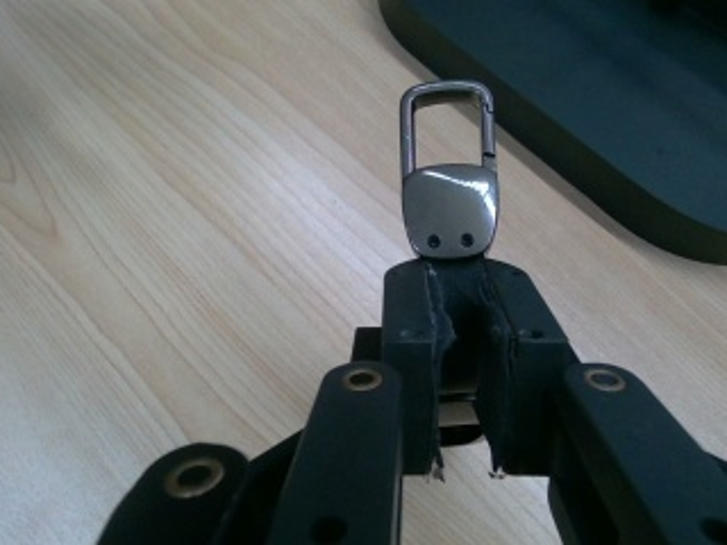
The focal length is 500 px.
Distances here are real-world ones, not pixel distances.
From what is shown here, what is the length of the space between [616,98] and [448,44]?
0.100 meters

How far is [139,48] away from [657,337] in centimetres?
31.0

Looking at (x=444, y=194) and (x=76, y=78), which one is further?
(x=76, y=78)

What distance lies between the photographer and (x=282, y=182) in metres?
0.250

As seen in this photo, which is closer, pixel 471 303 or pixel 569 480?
pixel 569 480

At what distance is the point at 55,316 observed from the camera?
8.97 inches

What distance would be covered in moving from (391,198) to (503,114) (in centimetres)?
7.4

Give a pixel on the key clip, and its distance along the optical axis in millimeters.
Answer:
[450,187], 105 millimeters

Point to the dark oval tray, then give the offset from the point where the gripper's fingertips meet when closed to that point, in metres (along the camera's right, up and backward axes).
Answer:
[725, 244], offset (0.141, 0.019, -0.093)

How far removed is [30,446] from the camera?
0.681 ft

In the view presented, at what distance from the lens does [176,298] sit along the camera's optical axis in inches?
9.00

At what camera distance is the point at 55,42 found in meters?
0.291

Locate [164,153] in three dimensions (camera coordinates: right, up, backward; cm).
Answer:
(-10.0, 6.0, -25.9)

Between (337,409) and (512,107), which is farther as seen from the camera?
(512,107)

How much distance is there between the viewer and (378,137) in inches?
10.15

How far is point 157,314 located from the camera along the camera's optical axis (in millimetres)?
226

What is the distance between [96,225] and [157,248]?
0.033m

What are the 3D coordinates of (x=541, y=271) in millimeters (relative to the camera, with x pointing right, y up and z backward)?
(84, 1, -226)

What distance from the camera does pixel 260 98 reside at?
0.270 metres
